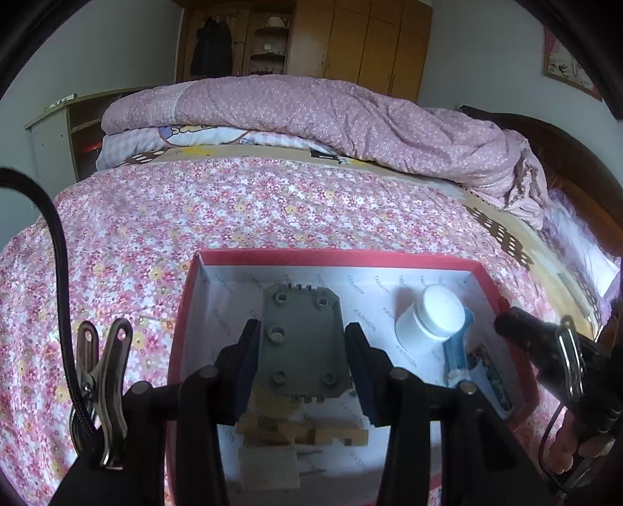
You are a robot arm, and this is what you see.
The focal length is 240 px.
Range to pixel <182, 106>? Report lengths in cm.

47.3 cm

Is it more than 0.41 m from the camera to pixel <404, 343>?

No

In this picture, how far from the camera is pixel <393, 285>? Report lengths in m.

0.210 m

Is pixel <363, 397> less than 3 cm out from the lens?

No

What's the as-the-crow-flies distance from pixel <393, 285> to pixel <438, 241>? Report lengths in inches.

5.2 in

